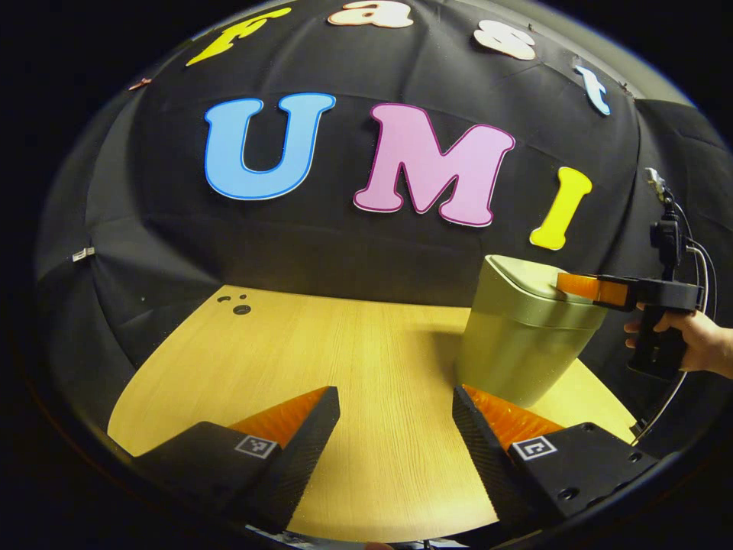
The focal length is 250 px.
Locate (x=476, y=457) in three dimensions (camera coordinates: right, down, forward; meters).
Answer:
(0.049, 0.100, 0.077)

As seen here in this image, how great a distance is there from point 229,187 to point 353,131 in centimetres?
31.6

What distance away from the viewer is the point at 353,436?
1.026ft

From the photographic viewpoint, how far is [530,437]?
0.212 ft

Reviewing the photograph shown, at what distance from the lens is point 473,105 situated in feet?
1.28

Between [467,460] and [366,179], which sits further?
[366,179]

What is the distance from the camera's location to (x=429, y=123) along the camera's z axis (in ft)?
1.39

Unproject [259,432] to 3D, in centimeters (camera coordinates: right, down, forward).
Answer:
(-5.2, 8.1, 8.3)

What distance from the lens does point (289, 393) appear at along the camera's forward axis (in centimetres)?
38.8

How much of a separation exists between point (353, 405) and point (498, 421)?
1.170ft

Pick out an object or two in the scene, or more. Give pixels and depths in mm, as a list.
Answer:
- green bin [525, 344]: 285 mm

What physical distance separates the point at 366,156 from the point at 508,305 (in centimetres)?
43.0

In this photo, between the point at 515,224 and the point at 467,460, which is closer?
the point at 467,460

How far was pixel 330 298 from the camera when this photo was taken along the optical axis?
757mm

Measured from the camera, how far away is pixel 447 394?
414 mm

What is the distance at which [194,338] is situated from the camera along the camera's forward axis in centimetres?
48.1

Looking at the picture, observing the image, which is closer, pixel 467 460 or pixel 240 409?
pixel 467 460

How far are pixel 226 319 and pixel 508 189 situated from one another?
82.6 centimetres
